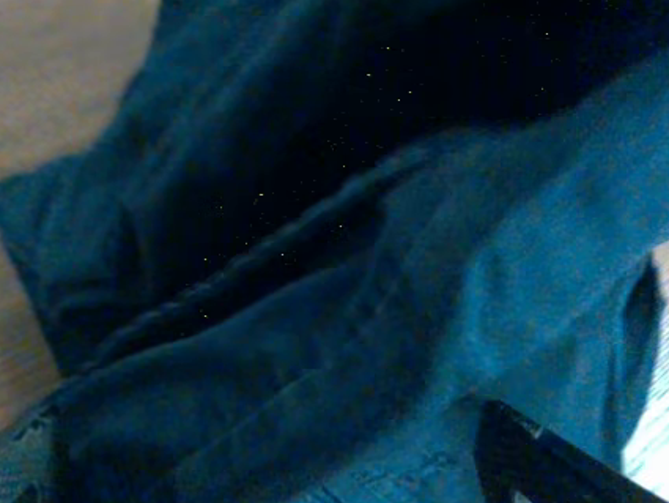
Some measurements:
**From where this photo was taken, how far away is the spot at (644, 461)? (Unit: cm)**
26.6 centimetres.

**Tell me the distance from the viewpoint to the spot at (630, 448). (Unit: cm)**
26.7 centimetres.

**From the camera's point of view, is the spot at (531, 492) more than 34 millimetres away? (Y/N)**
Y.

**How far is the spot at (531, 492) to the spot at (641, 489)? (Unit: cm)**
1.7 centimetres.

